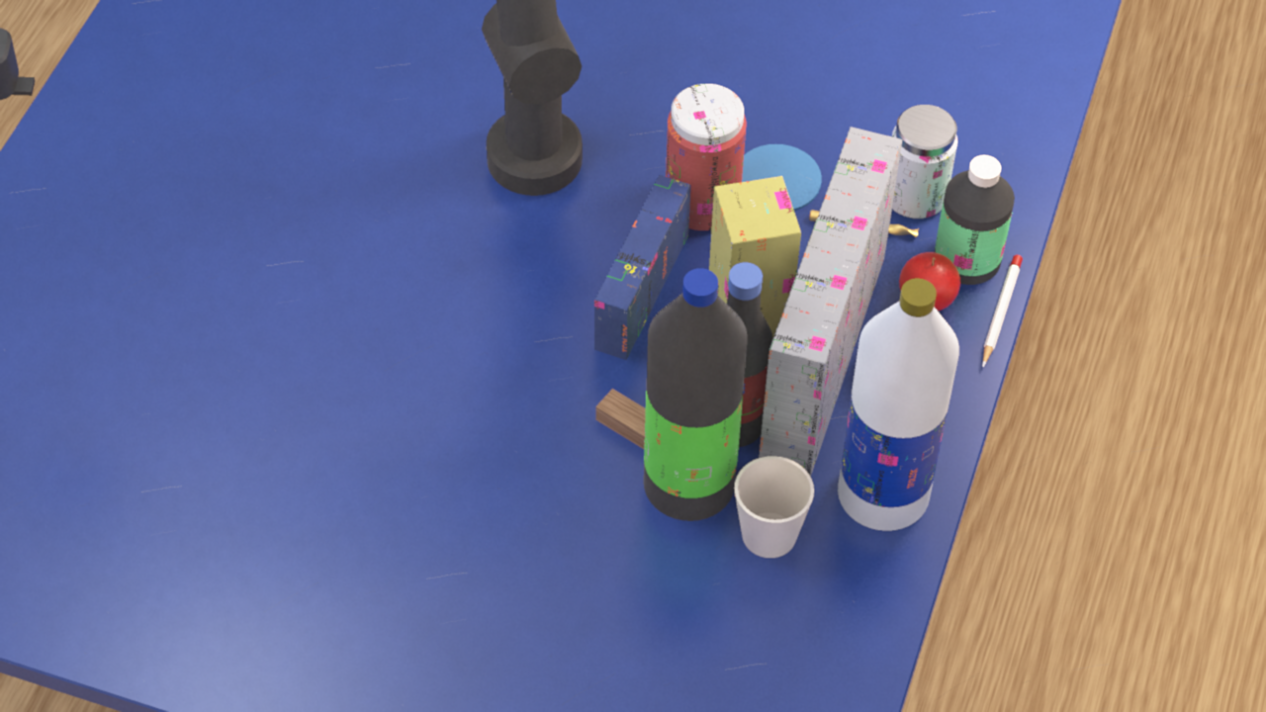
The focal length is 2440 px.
I'd like the distance from the camera to the pencil seen at [1002, 307]. Answer in feet. Answer: approx. 8.1 ft
Using depth, how far is the box seen at [642, 267] from the jar seen at [705, 145], in feet? Answer: approx. 0.5 ft
Camera distance of the coaster seen at [786, 165], in feet? Answer: approx. 8.4 ft
Checking: how far is the coaster seen at [786, 165] from the pencil seen at [1002, 307], in feet? Answer: approx. 0.9 ft
